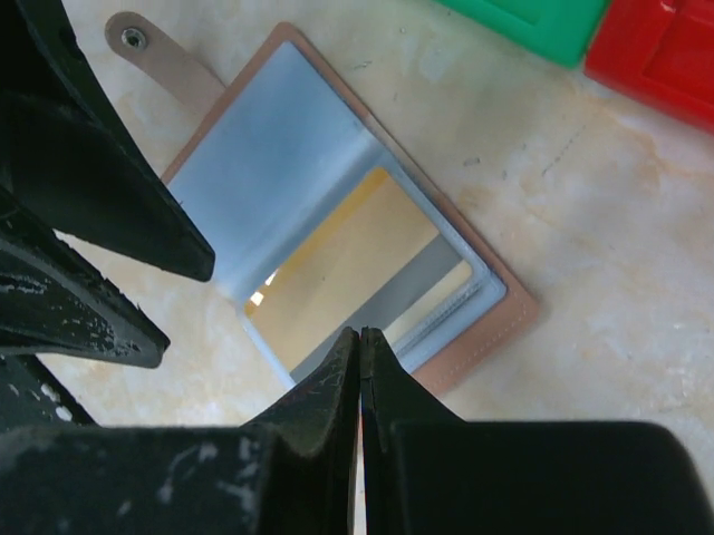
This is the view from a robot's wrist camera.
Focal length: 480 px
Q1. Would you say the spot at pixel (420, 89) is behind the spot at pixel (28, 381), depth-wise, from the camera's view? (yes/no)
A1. No

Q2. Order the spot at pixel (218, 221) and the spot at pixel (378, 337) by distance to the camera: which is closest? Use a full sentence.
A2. The nearer to the camera, of the spot at pixel (218, 221) and the spot at pixel (378, 337), is the spot at pixel (378, 337).

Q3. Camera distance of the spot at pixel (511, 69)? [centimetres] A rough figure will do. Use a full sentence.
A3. By my estimate, the spot at pixel (511, 69) is 17 centimetres from the camera.

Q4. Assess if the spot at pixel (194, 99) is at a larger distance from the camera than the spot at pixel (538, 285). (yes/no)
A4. Yes

